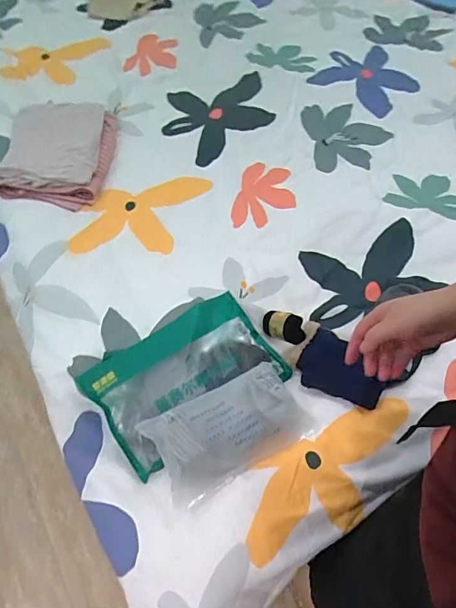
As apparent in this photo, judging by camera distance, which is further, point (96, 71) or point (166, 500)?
point (96, 71)

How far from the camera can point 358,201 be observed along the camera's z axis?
946mm

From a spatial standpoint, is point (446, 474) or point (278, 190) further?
point (278, 190)

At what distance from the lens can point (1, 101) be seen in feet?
3.58

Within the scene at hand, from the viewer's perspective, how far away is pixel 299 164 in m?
1.02

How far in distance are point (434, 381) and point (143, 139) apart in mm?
837

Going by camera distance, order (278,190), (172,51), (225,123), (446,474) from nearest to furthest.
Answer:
(446,474) < (278,190) < (225,123) < (172,51)

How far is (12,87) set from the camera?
3.799 ft

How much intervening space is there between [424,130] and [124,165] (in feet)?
2.45

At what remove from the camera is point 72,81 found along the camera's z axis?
1209 millimetres

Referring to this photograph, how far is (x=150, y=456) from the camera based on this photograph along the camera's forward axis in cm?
64.0

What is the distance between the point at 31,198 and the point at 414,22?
1175 mm

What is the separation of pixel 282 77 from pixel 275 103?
4.72 inches

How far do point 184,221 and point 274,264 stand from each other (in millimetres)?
206

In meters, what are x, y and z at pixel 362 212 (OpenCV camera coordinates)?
(0.289, -0.195, 0.927)

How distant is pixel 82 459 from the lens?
660 millimetres

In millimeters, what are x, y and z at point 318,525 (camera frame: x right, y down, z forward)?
(129, 316, 622)

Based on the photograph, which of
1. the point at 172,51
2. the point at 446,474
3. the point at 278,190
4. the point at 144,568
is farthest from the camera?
the point at 172,51

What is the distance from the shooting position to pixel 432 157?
1.02m

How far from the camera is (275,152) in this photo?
1.04 metres

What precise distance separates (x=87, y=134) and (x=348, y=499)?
906 mm

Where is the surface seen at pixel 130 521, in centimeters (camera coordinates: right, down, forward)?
(-12.9, 28.9, 59.1)

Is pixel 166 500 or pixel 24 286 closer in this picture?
pixel 166 500
